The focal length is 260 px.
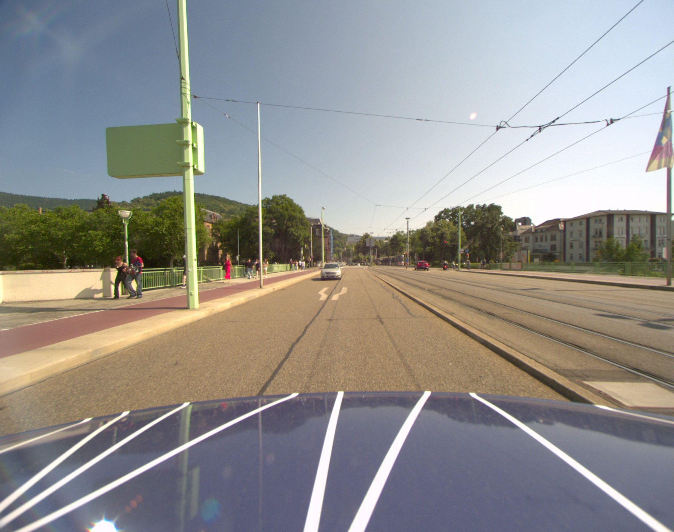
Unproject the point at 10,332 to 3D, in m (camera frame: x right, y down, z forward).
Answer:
(-7.07, 1.44, 5.70)

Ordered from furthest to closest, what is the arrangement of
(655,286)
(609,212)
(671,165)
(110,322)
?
(609,212)
(655,286)
(671,165)
(110,322)

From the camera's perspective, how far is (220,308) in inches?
346

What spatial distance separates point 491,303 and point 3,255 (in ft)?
246

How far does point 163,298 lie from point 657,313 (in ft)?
53.8

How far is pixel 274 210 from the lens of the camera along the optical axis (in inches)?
2822

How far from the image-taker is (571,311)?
24.2ft

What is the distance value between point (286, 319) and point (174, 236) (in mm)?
52261

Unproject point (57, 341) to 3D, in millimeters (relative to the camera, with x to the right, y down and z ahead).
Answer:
(-5511, 1482, 5183)

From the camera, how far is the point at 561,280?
18578mm

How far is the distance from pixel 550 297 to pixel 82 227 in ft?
211

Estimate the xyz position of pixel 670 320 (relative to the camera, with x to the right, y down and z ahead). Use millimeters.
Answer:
(8221, 1341, 6189)

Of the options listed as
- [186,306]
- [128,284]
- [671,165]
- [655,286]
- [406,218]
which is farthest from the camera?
[406,218]

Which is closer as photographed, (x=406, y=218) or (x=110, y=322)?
(x=110, y=322)

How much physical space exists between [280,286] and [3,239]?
209 feet

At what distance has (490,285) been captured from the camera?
48.8 ft

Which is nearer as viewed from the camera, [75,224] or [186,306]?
[186,306]

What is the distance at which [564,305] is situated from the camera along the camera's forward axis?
8.37 metres

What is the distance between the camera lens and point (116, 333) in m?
5.68

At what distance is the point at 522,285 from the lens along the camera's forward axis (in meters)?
15.8

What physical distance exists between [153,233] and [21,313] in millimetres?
46918

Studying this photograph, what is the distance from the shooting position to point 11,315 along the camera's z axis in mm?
7523

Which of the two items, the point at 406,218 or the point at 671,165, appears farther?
the point at 406,218
